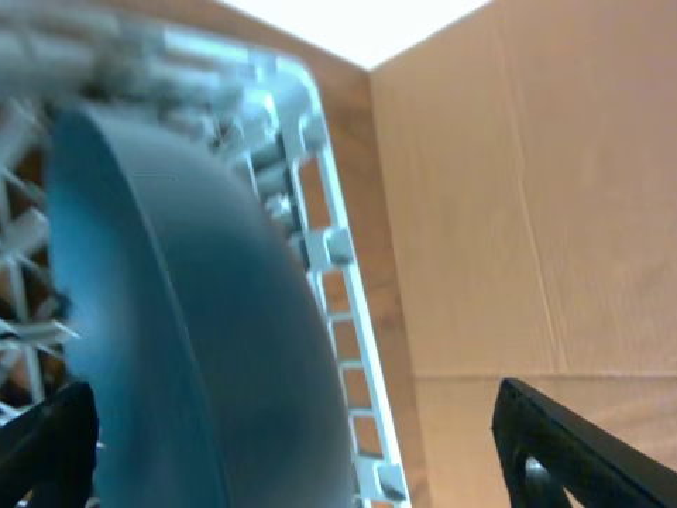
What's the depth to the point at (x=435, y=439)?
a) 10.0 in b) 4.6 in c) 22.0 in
c)
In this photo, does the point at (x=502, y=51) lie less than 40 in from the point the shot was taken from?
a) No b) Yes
b)
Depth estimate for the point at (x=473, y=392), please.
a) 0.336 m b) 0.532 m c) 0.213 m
b)
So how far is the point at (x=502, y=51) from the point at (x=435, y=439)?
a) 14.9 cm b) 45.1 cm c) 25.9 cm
b)
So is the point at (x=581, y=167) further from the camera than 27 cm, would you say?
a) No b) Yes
b)
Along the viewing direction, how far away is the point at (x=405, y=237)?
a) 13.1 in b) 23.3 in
b)
